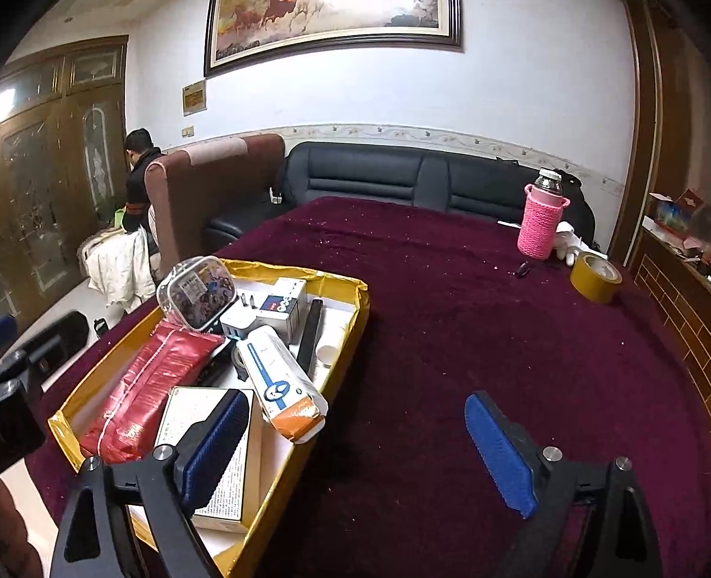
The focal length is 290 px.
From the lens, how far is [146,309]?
13.08 inches

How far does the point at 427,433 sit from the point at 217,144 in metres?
1.595

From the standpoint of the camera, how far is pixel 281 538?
13.4cm

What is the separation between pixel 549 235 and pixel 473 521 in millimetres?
532

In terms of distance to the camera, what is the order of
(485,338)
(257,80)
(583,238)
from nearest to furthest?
(485,338) → (583,238) → (257,80)

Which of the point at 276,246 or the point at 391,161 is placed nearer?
the point at 276,246

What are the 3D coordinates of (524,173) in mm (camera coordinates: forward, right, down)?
(1303, 923, -657)

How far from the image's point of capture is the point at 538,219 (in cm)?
47.6

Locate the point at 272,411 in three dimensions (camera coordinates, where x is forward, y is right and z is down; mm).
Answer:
(164, -53, 77)

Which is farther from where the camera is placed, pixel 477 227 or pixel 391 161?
pixel 391 161

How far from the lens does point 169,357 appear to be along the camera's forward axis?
0.216 m

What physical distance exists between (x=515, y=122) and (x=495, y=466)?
1.840m

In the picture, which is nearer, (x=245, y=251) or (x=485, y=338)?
(x=485, y=338)

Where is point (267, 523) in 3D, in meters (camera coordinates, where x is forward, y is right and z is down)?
(0.123, -0.054, 0.138)

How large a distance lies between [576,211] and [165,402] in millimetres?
1754

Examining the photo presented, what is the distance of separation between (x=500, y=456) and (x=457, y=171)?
1550mm

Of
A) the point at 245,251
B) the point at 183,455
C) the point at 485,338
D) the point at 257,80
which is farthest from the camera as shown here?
the point at 257,80

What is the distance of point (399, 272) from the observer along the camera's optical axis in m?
0.436

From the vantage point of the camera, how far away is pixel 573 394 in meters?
0.233

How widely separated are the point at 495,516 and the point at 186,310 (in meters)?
0.348

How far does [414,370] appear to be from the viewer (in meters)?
0.272

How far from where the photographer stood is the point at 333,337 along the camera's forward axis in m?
0.296

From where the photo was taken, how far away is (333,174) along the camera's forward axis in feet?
5.115
